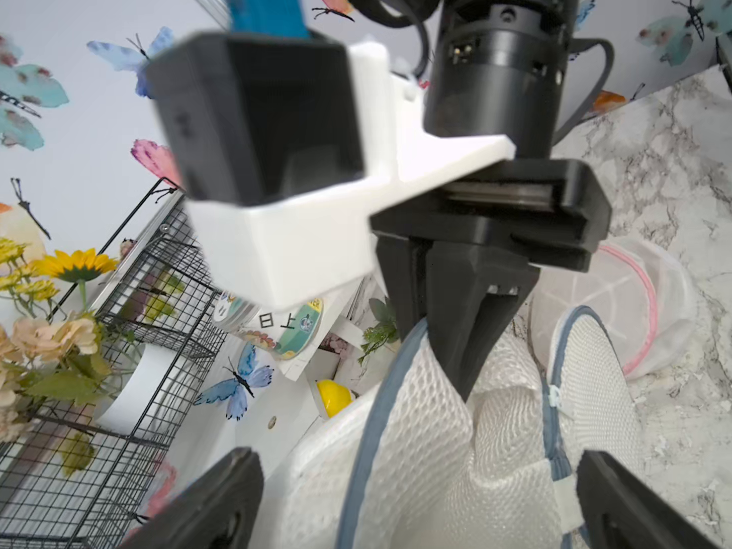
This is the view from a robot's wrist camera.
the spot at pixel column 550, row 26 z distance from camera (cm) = 11.2
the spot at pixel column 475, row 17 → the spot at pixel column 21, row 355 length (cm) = 45.6
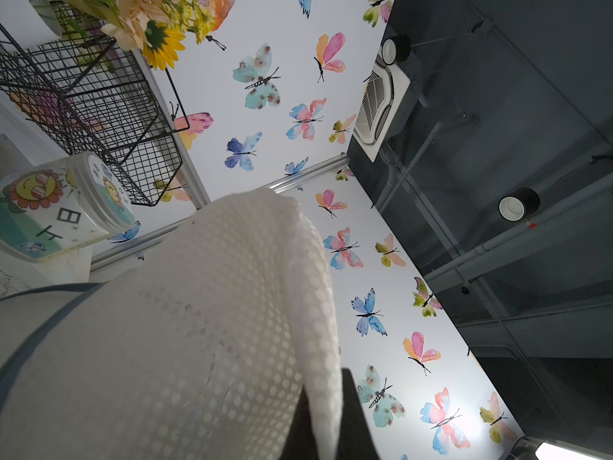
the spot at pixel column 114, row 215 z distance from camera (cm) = 27.9
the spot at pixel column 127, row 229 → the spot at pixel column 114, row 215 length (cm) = 3.0
